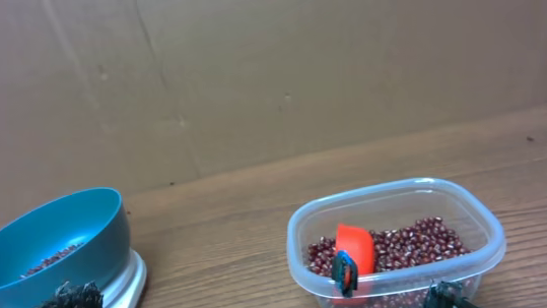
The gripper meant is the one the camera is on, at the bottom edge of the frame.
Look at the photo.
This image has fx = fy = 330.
would 700 mm of forward travel leave the gripper short of the blue bowl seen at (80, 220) -> No
How far left/right must the TCP travel to sit in line with the blue bowl? Use a full sentence. -> The off-center distance of the blue bowl from the gripper centerline is 242 mm to the left.
